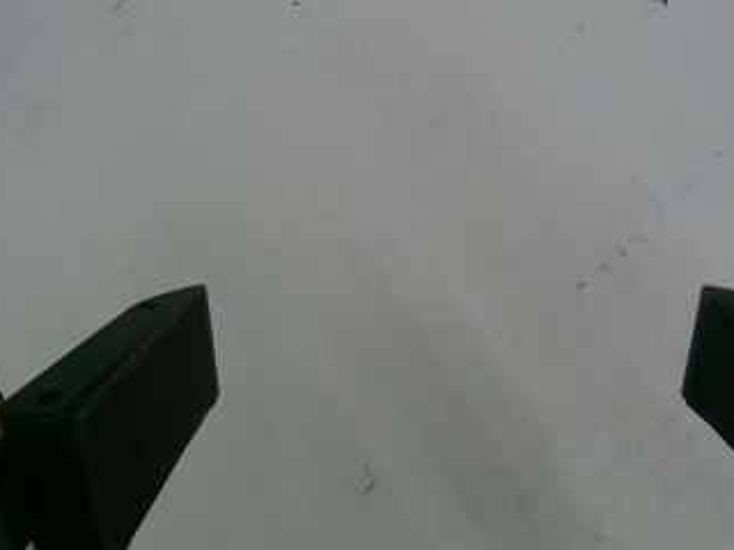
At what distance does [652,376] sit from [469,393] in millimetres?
64

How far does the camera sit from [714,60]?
18.5cm

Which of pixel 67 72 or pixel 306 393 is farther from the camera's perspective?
pixel 67 72

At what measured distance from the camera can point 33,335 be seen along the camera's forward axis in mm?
199

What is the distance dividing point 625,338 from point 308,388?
11.4 cm

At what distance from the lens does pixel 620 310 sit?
0.173 metres

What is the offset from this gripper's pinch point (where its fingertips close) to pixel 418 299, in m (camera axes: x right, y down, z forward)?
(0.003, 0.002, 0.071)

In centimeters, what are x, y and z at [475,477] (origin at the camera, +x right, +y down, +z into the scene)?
(3.7, 6.9, 16.8)

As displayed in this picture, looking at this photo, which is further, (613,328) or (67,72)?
(67,72)

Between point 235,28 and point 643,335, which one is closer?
point 643,335

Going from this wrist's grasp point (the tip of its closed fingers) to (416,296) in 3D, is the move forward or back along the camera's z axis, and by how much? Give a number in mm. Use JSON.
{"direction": "forward", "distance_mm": 72}

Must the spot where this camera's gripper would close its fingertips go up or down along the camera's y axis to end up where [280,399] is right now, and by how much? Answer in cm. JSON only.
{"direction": "down", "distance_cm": 3.9}

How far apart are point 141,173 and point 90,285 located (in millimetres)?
48

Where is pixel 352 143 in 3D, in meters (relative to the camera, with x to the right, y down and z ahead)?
(-0.005, -0.052, 0.197)

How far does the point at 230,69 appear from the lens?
8.21 inches

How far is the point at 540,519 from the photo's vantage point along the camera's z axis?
0.533 ft

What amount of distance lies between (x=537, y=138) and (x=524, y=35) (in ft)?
0.146

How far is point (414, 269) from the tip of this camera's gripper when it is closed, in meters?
0.074

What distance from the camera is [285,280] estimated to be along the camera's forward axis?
190 millimetres

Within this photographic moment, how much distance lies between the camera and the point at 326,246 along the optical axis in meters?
0.191

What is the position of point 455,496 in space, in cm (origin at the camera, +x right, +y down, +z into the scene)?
(3.0, 7.5, 16.8)

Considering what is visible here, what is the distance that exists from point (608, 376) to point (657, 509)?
0.148 ft

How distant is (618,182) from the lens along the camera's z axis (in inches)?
7.16

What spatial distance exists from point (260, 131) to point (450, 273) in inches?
3.73

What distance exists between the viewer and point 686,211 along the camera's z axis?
177mm
